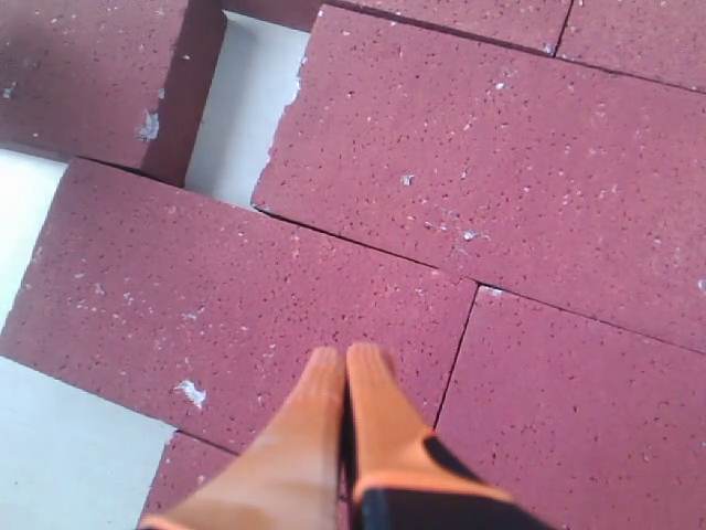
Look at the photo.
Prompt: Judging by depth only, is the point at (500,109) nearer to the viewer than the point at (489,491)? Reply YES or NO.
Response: NO

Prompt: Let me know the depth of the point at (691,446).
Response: ~24.2 centimeters

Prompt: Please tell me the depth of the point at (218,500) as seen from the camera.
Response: ~6.3 centimeters

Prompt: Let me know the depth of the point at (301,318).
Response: ~28.0 centimeters

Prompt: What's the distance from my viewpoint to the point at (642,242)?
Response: ~25.7 centimeters

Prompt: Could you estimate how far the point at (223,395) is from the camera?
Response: ~28.1 centimeters

